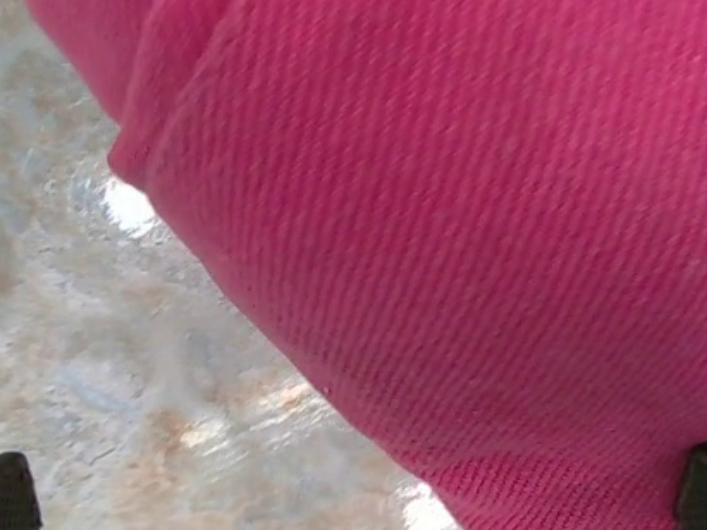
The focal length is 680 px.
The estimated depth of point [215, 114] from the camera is 82 millimeters.
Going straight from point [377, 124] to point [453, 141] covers 9 millimeters.
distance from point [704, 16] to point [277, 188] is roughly 55 millimeters
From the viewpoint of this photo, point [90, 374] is 174 millimeters away.
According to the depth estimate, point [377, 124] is 80 millimeters from the camera.
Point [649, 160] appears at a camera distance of 79 millimeters.
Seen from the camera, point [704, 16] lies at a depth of 79 millimeters.
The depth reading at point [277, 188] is 84 millimeters.
